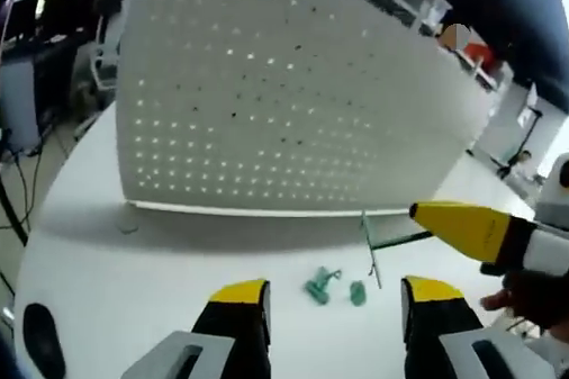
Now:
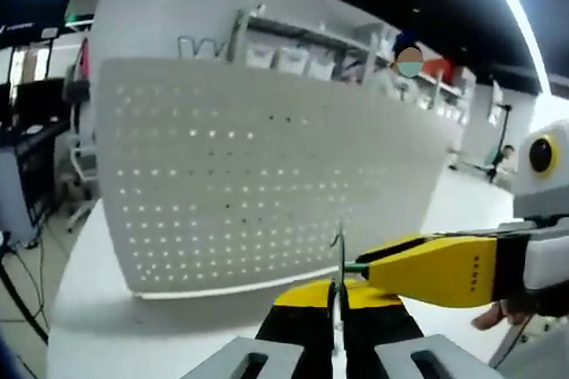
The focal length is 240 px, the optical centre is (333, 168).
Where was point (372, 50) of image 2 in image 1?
[420, 16]
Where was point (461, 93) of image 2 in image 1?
[496, 85]
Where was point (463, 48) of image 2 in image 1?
[511, 44]
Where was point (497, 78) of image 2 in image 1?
[536, 82]
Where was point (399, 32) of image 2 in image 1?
[450, 7]
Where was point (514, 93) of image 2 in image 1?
[547, 104]
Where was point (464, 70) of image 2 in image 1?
[504, 64]
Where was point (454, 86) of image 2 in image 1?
[491, 76]
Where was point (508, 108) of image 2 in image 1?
[539, 115]
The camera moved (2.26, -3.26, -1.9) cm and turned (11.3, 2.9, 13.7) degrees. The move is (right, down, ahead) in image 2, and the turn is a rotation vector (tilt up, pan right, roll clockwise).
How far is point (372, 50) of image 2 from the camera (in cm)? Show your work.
Same point in image 1: (420, 16)
Lens distortion: too large to triangulate
Depth by eye ≈ 256.8 cm
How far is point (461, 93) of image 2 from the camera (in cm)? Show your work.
Same point in image 1: (496, 85)
Lens distortion: too large to triangulate
Depth by eye ≈ 419.2 cm
